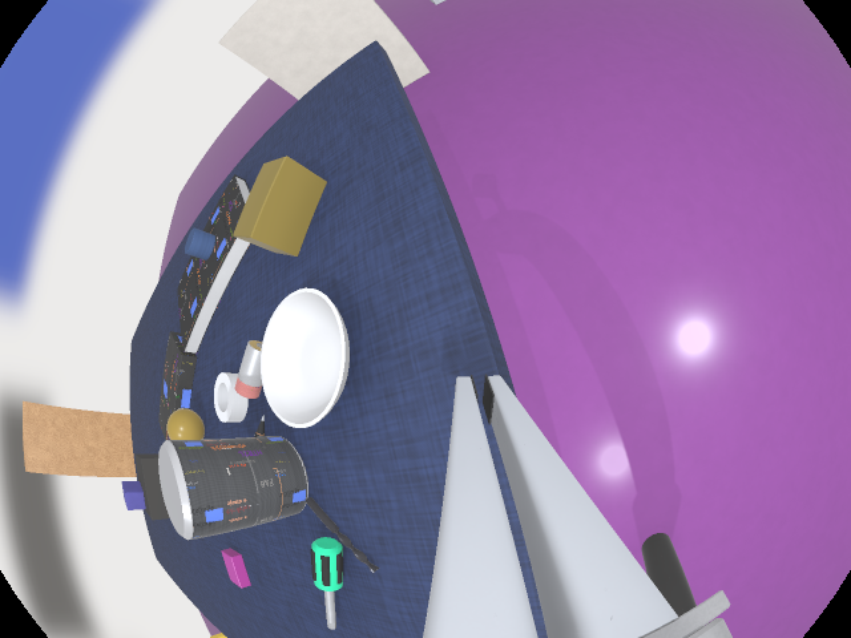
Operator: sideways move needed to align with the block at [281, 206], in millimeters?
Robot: It's 152 mm left.
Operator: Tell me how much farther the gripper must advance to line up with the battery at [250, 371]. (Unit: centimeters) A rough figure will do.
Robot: Estimated 9 cm.
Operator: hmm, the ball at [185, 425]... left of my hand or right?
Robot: Left.
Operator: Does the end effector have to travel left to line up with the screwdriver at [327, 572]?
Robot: yes
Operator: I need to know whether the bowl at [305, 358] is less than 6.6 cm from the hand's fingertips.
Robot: no
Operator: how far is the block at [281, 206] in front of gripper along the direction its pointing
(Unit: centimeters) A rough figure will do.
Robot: Roughly 13 cm.
